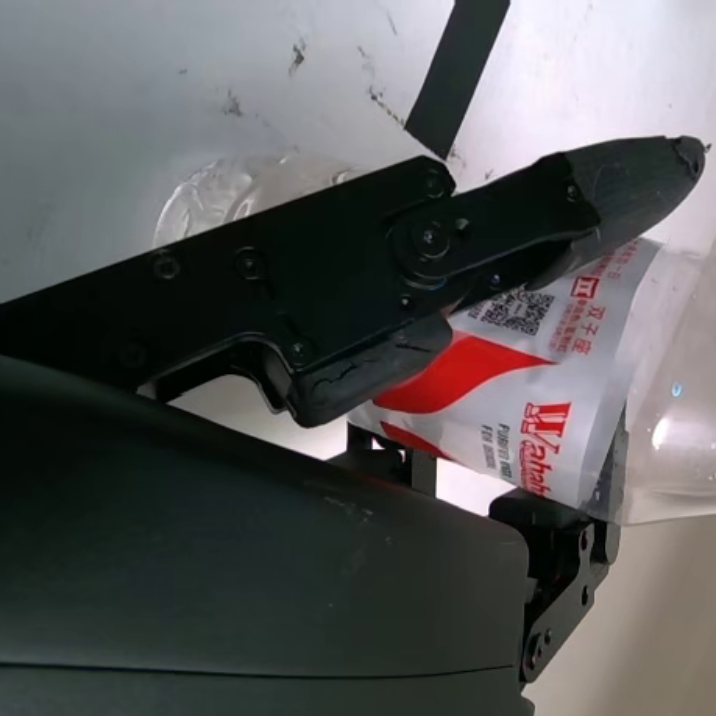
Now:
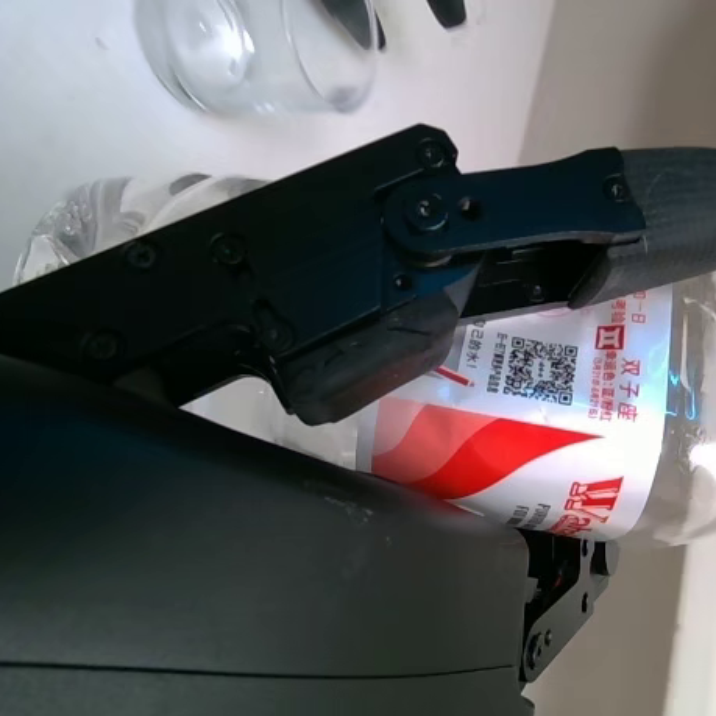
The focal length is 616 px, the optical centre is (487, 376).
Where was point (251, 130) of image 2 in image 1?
out of view
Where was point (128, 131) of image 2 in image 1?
out of view
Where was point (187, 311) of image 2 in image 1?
on the gripper
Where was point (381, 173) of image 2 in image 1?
on the gripper
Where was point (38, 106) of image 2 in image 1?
out of view
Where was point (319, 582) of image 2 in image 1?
on the gripper
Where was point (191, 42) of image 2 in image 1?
out of view
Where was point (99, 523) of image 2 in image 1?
on the gripper
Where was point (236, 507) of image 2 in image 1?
on the gripper
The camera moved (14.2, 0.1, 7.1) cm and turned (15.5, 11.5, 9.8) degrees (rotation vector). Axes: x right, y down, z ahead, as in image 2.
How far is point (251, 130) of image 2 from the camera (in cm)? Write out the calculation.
In image 1: out of view, so can't triangulate
Depth ≈ 33.9 cm
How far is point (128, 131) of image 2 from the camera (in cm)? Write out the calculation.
In image 1: out of view, so can't triangulate
Depth ≈ 27.3 cm
